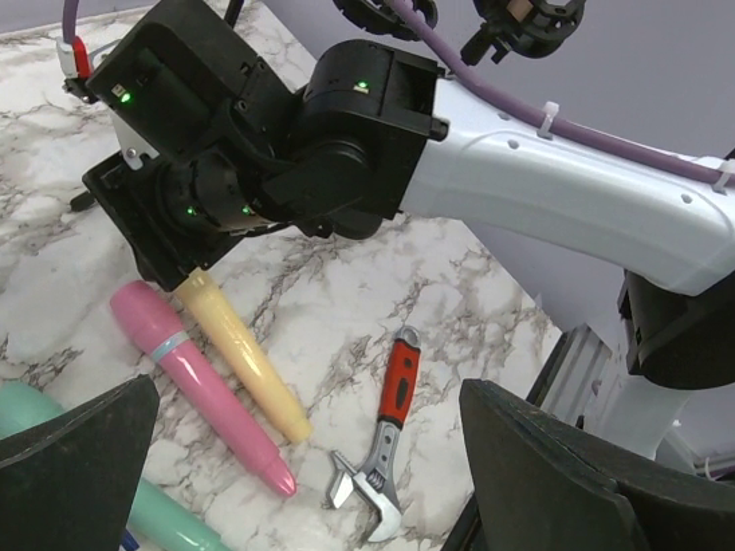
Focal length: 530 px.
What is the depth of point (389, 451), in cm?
54.8
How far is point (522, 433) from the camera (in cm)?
10.2
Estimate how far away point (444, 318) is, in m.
0.692
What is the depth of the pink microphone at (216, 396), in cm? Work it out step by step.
Real size: about 23.1 cm
Edges: (120, 288), (295, 486)
Apparent size = sqrt((295 - 120)^2 + (486 - 288)^2) = 264 px
Depth = focal length * real size / apparent size = 530 * 23.1 / 264 = 46.4 cm
